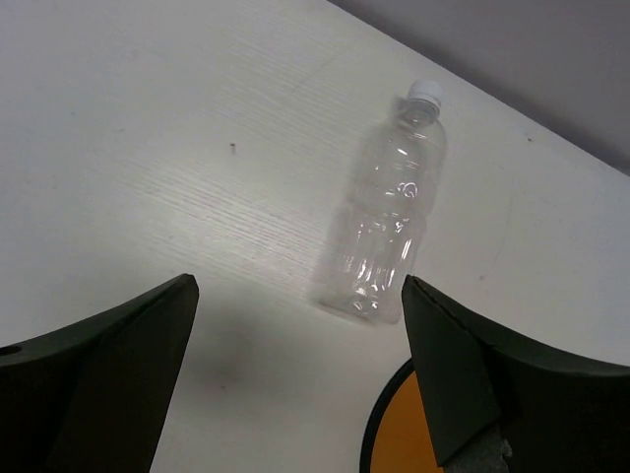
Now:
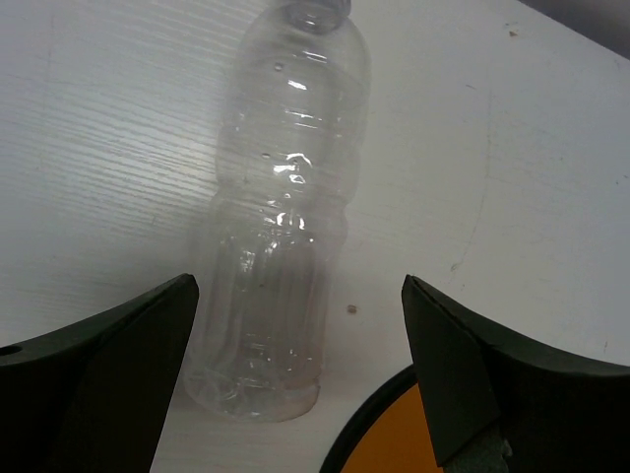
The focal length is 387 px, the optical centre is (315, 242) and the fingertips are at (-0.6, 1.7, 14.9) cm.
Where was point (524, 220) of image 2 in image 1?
[532, 256]
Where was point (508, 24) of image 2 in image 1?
[527, 133]
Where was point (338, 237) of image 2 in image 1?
[419, 235]
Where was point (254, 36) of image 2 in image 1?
[378, 126]
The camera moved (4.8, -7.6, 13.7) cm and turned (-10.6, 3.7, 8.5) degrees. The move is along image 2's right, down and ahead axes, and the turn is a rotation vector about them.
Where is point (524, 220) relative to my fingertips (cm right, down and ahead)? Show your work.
Match in image 1: (532, 256)
Lens distortion: small
Without the rotation = (532, 256) rotated by (10.6, -3.7, -8.5) degrees = (498, 155)
Disparity in y = 155 − 220 = -65 px
Pixels from centre = 155 − 242 = -87 px
Depth = (focal length × move down − pixels from centre × move ahead) ÷ disparity = (387 × (-7.6) − (-87) × 13.7) ÷ (-65) = (-2941.2 − (-1191.9)) ÷ (-65) = -1749.3 ÷ (-65) = 26.9 cm
Right of the camera ≈ 14.7 cm
Down from the camera ≈ -1.6 cm
Offset = (right, down, depth) − fingertips = (14.7, -1.6, 26.9) − (-0.6, 1.7, 14.9) = (15.3, -3.3, 12.0) cm
Between the fingers? no
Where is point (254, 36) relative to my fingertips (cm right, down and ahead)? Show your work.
Match in image 1: (378, 126)
Lens distortion: small
Without the rotation = (378, 126) rotated by (10.6, -3.7, -8.5) degrees = (332, 37)
Disparity in x = 332 − 254 = 78 px
Pixels from centre = 332 − 315 = 17 px
Depth = (focal length × move right − pixels from centre × move ahead) ÷ disparity = (387 × 4.8 − 17 × 13.7) ÷ 78 = (1857.6 − 232.9) ÷ 78 = 1624.7 ÷ 78 = 20.8 cm
Right of the camera = (x − centre x) × depth ÷ focal length = (254 − 315) × 20.8 ÷ 387 = -3.3 cm
Down from the camera = (y − centre y) × depth ÷ focal length = (36 − 242) × 20.8 ÷ 387 = -11.1 cm
Offset = (right, down, depth) − fingertips = (-3.3, -11.1, 20.8) − (-0.6, 1.7, 14.9) = (-2.7, -12.8, 5.9) cm
Between the fingers? no
